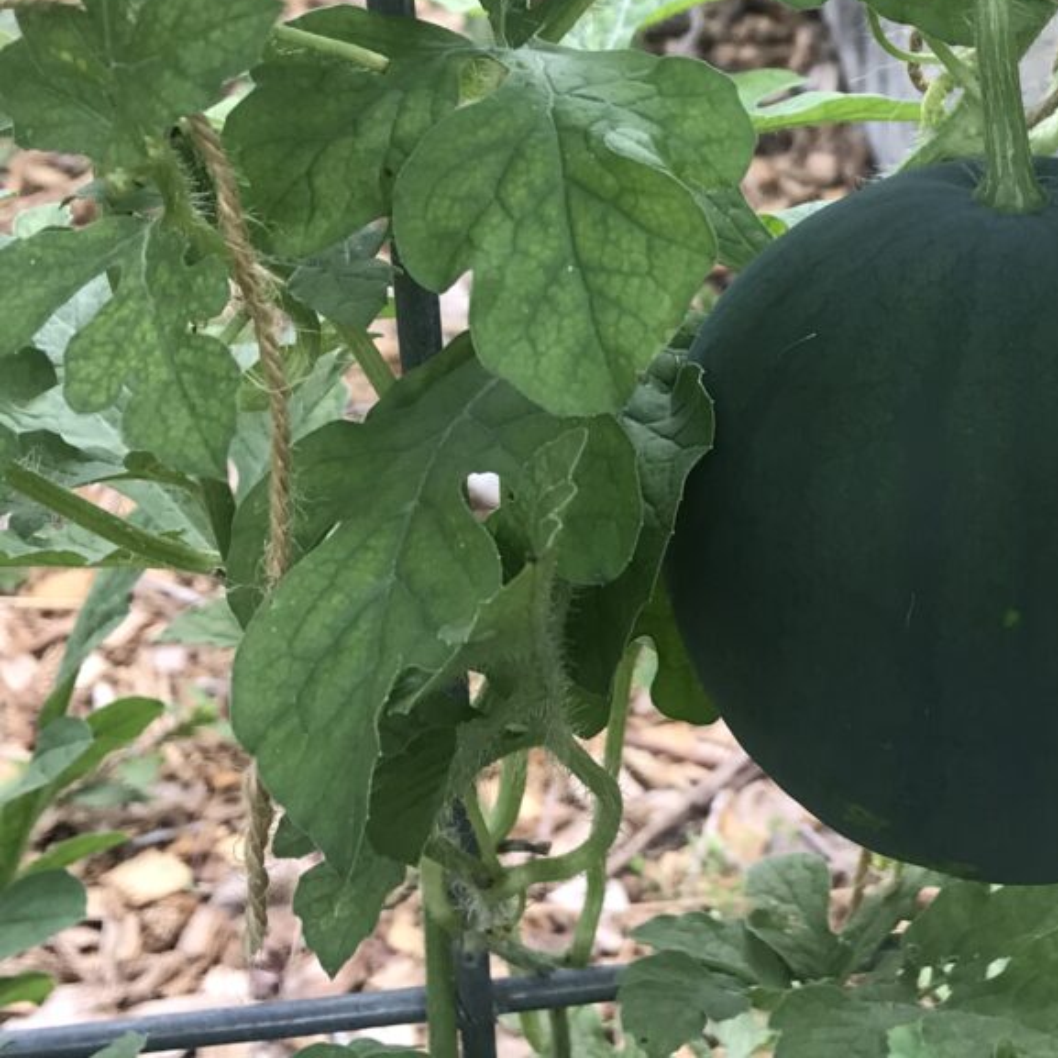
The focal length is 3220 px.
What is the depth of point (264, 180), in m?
0.530
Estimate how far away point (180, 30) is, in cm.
48.5
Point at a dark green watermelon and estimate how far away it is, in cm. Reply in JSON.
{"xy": [1002, 530], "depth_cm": 52.5}
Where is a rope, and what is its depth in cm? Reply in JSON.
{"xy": [279, 477], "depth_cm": 53.6}
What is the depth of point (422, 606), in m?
0.526
